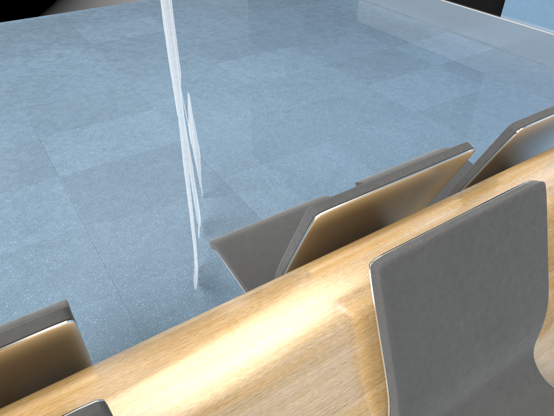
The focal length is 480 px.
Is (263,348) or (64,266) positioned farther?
(64,266)

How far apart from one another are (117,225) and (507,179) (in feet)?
5.69

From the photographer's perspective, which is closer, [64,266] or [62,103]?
[64,266]

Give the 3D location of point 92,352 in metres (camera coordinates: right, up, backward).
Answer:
(-0.67, -0.52, -1.74)

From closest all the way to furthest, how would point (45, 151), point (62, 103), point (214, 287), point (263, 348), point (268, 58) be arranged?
point (263, 348), point (214, 287), point (45, 151), point (62, 103), point (268, 58)

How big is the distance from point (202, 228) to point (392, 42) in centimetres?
292

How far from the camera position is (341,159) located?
9.09ft

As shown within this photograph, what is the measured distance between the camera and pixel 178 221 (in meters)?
2.33

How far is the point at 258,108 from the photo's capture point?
3272 mm

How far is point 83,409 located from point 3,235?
191 centimetres

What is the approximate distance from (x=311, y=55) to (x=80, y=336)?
3619 mm

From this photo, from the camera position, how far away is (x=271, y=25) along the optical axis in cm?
466

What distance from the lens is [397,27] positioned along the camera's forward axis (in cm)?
463

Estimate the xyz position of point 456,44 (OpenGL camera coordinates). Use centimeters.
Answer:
(160, 146, -429)

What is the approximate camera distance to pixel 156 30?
4.53 metres

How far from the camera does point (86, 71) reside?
12.3 feet

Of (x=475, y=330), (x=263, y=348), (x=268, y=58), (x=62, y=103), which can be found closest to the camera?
(x=263, y=348)

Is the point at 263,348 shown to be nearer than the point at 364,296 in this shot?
Yes

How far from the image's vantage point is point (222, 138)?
2.95 metres

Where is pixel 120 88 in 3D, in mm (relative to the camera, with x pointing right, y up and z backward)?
(-1145, 879, -3520)

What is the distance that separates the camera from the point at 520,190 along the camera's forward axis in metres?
1.02

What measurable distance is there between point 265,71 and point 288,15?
1.47 metres

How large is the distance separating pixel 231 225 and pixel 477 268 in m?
1.47
